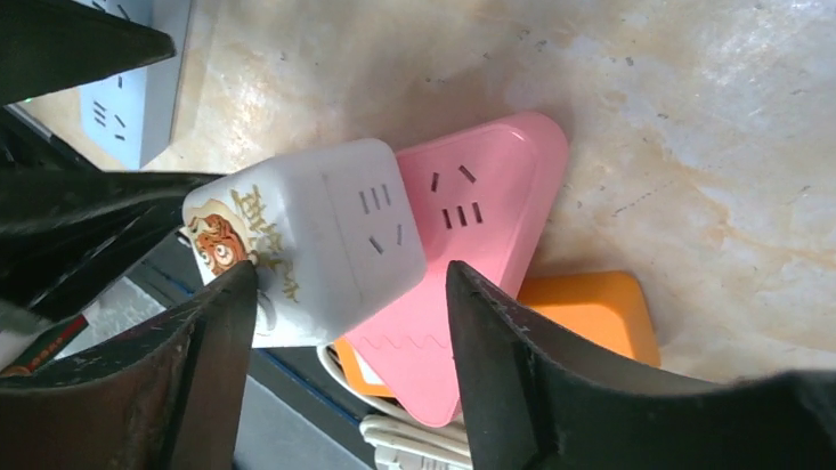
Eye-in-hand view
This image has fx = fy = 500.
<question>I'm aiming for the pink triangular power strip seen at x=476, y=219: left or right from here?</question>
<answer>right</answer>
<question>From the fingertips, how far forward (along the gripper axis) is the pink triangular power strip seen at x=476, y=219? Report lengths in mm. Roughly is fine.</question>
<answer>27</answer>
